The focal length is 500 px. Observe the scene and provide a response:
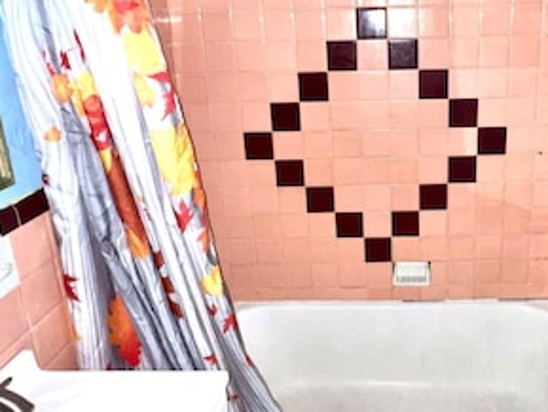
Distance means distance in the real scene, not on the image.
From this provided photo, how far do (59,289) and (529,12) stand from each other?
157 cm

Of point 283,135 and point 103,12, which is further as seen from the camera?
point 283,135

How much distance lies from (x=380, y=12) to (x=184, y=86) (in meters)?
0.74

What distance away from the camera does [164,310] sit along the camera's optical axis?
4.30 ft

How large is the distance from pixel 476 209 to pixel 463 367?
2.04ft

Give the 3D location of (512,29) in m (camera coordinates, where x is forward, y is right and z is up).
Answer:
(1.54, 0.81, 0.60)

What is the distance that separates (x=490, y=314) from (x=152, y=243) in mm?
1285

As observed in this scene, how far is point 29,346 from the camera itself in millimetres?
1237

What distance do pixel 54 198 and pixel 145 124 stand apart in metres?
0.23

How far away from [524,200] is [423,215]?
1.25 feet

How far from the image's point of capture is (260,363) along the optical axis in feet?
6.85

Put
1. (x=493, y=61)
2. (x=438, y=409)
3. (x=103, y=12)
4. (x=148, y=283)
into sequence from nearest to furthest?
(x=103, y=12)
(x=148, y=283)
(x=493, y=61)
(x=438, y=409)

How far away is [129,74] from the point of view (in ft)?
3.65

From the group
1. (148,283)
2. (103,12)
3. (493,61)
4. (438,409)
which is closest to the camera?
(103,12)

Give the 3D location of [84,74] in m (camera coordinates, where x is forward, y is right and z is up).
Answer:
(1.12, -0.37, 0.28)

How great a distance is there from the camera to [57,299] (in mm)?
1303

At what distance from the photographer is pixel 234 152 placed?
76.1 inches

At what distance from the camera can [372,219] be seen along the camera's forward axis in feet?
6.23

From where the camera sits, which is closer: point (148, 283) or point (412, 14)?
point (148, 283)

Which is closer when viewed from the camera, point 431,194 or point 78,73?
point 78,73

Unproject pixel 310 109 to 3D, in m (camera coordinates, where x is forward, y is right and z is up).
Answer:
(1.80, 0.14, 0.35)

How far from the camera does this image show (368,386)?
204 cm

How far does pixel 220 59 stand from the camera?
182 centimetres
